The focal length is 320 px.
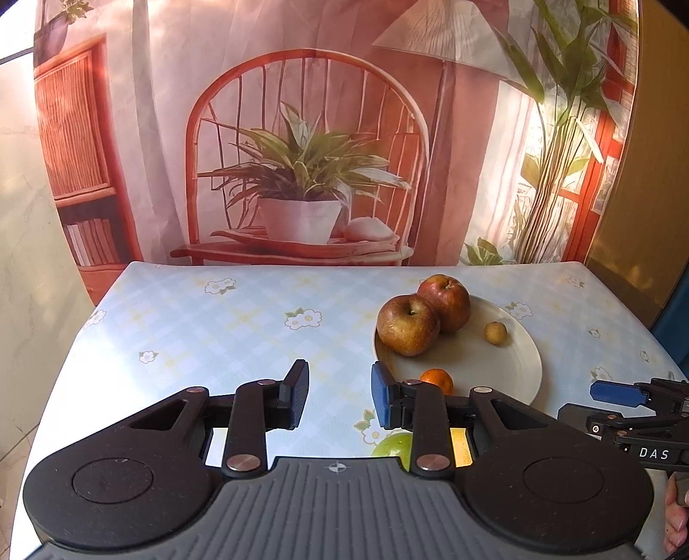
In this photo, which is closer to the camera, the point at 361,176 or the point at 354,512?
the point at 354,512

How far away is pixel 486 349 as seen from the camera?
31.9 centimetres

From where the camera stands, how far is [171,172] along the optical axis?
418mm

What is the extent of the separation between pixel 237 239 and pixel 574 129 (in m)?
0.635

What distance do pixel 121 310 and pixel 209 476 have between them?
0.381 metres

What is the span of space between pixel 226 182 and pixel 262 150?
7.4cm

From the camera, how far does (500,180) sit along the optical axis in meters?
0.479

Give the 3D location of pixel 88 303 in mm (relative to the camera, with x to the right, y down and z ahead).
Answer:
(-671, 31, 675)

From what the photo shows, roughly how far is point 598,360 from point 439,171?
14.28 inches

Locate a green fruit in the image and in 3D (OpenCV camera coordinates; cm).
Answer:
(394, 446), at (3.9, 10.7, 20.2)

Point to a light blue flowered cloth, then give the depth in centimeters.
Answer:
(215, 328), 33.0 centimeters

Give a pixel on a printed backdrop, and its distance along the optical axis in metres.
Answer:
(302,129), 0.404 metres

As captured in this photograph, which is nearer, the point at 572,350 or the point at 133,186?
the point at 572,350

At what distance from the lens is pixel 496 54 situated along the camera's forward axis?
336 mm

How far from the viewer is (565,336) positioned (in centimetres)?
34.1

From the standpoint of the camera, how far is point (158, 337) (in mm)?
311

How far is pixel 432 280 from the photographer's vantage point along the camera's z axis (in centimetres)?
32.5

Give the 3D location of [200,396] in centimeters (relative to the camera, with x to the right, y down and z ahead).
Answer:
(-4.0, 3.0, 8.3)

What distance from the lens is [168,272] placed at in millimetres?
408

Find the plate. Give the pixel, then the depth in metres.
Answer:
(495,366), 0.302 metres

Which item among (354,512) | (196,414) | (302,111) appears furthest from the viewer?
(302,111)
